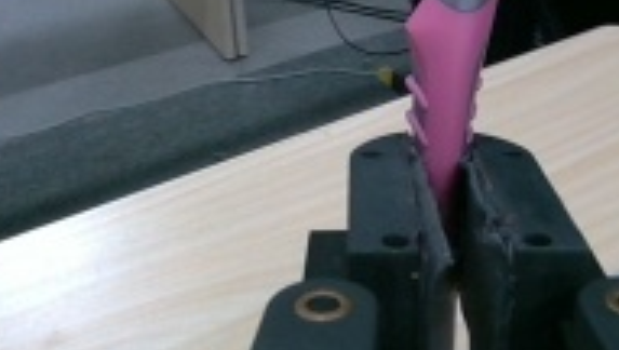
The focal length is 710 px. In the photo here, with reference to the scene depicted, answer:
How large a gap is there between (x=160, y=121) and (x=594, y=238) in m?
1.355

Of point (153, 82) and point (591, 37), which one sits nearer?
point (591, 37)

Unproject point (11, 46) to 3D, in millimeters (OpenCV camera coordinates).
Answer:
(-781, -341, 1926)

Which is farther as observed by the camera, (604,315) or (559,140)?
(559,140)

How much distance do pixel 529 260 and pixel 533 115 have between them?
0.438m

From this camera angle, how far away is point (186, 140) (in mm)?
1585

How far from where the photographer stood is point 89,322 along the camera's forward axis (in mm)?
365

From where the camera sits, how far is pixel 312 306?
0.074m

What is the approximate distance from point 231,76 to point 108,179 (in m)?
0.453

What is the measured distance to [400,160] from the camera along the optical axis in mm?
98

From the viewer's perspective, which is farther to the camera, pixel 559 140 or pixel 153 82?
pixel 153 82

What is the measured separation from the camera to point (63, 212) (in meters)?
1.419

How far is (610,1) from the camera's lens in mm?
1238

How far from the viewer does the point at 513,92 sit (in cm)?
51.1

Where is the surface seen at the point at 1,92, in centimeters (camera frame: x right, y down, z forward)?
(-73.0, -20.1, 175.1)

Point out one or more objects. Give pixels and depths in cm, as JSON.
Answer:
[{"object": "toothbrush", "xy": [458, 63], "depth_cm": 9.2}]

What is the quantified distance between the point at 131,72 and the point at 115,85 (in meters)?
0.064

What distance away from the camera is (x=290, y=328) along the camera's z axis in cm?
6.9
